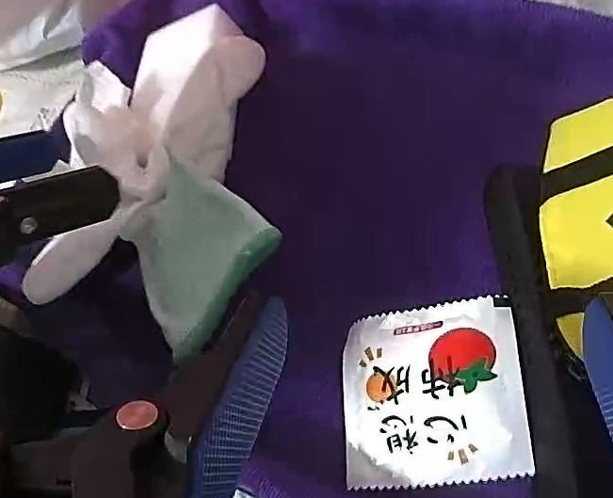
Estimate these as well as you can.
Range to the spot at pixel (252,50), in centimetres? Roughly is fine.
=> Approx. 27cm
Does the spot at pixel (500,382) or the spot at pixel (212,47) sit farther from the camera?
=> The spot at pixel (212,47)
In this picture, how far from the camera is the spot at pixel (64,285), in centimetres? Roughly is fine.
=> Approx. 23cm
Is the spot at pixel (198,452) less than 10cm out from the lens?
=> Yes
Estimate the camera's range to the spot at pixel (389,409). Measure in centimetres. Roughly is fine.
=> Approx. 19cm
